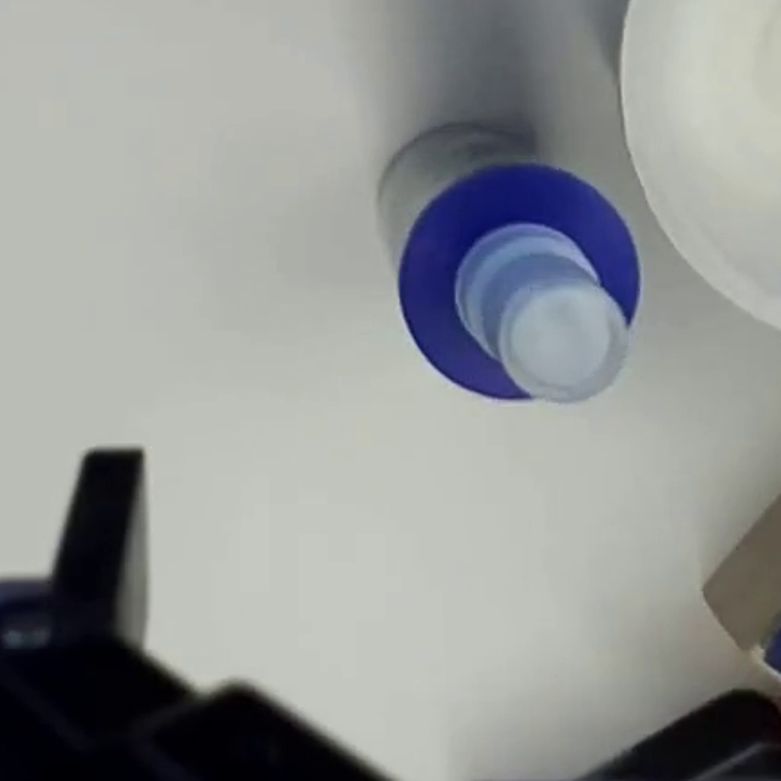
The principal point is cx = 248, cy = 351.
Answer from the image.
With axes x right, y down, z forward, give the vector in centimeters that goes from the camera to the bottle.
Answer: (5.2, -2.2, 26.5)
